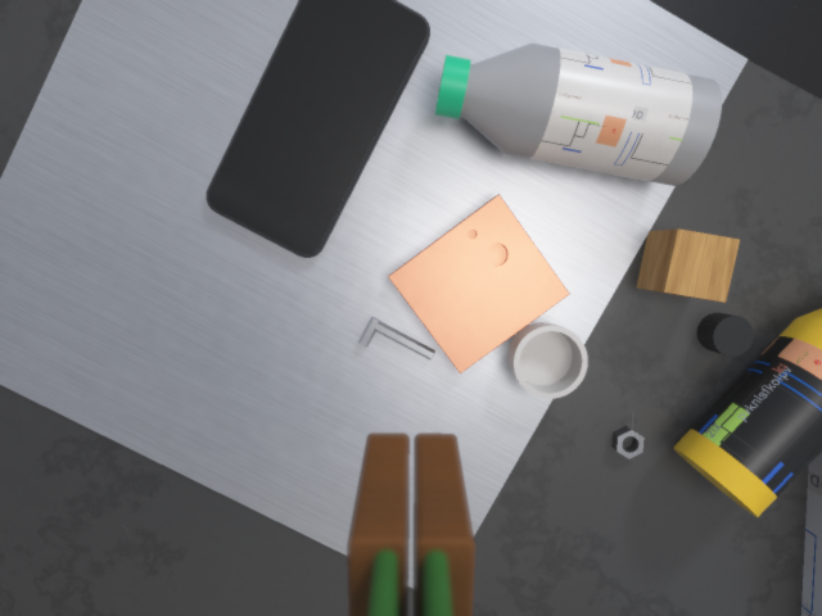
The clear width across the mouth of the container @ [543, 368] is 3.6 cm.
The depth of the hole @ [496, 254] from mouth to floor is 0.4 cm.
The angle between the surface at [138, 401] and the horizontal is 0°.
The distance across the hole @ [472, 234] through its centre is 0.6 cm.
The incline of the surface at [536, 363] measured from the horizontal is 0°.
